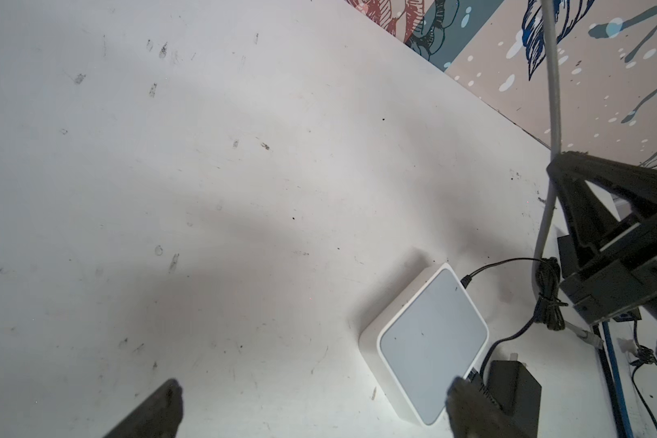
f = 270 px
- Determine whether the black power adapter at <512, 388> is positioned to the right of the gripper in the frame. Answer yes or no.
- yes
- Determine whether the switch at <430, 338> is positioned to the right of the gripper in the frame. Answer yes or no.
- yes
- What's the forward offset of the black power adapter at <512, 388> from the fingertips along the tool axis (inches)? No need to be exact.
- 3 in forward.
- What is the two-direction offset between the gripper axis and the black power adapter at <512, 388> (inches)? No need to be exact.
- It's 7 in right and 5 in down.
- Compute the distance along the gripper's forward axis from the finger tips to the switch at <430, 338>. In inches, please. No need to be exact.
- Still 4 in.
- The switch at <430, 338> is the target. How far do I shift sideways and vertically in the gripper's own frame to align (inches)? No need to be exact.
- It's 4 in right and 3 in down in the gripper's frame.
